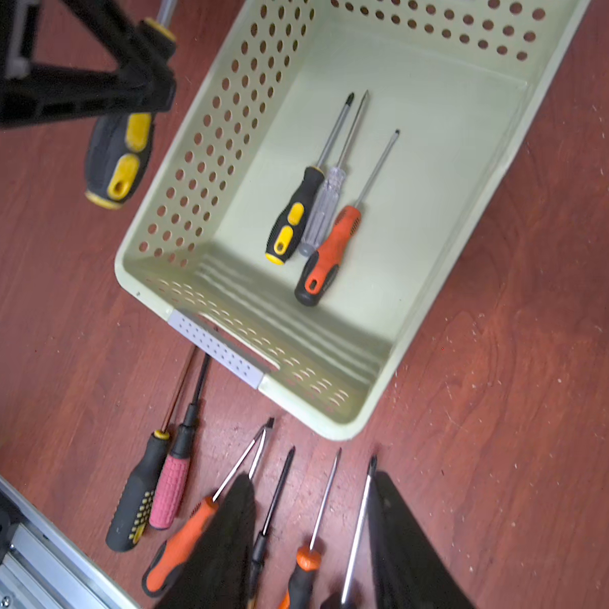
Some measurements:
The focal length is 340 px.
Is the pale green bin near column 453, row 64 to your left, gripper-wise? Nope
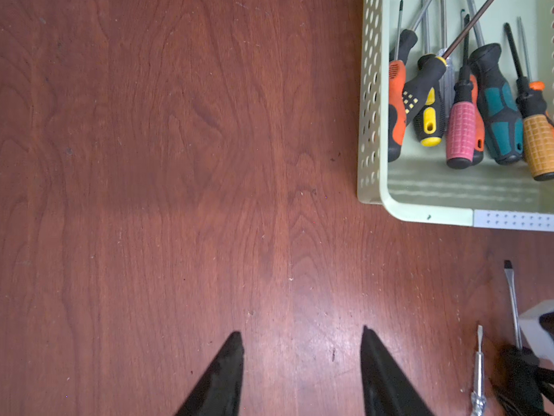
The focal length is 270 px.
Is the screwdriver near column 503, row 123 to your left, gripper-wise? Nope
